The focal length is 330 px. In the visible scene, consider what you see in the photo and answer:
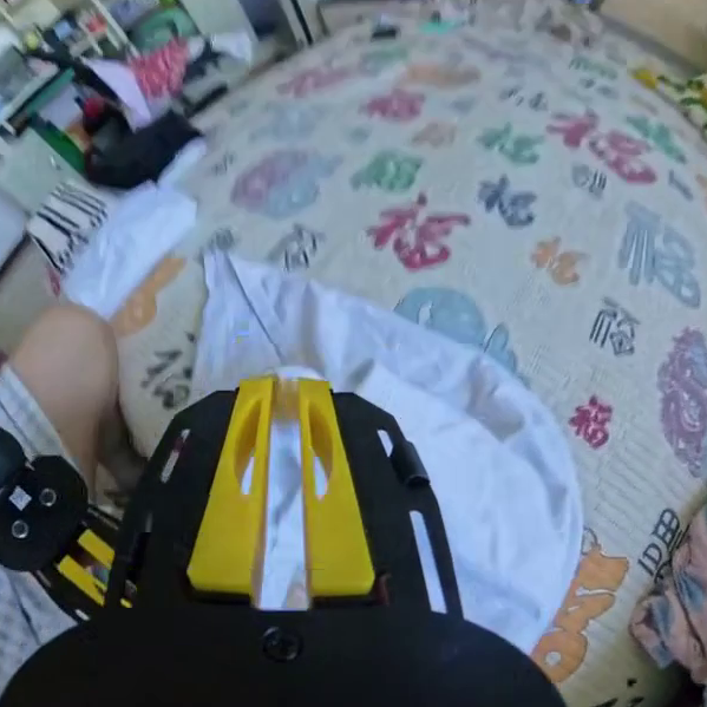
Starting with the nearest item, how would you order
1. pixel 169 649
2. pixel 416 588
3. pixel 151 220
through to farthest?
pixel 169 649, pixel 416 588, pixel 151 220

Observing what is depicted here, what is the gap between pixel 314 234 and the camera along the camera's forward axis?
43.6 centimetres

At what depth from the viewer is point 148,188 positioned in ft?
1.623

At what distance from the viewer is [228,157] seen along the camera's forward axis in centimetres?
58.2

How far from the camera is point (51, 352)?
1.099 ft

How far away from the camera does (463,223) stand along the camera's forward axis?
401mm

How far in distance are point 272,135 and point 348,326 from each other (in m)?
0.497

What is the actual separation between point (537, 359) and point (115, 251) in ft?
1.985

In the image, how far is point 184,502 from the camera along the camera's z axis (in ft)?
0.210

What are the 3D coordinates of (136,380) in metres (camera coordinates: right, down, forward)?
(-0.298, 0.033, 0.391)

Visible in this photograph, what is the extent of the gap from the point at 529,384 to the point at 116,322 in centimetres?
57.2

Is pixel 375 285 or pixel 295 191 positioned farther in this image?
pixel 295 191

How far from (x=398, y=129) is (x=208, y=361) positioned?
1.657ft

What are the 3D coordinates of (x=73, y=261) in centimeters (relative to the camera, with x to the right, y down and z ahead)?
(-48.5, -18.3, 44.2)

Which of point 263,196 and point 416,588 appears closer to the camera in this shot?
point 416,588

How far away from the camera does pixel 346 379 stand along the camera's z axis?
0.328 m

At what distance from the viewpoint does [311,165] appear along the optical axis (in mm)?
512

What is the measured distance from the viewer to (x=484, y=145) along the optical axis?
0.467 metres

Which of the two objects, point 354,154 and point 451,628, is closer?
point 451,628

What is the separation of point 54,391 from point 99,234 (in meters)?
0.293

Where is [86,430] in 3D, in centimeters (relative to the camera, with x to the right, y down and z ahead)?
(-35.7, 9.8, 34.2)

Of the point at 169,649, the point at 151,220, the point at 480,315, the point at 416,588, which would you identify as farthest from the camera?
the point at 151,220

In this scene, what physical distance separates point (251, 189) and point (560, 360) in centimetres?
51.0
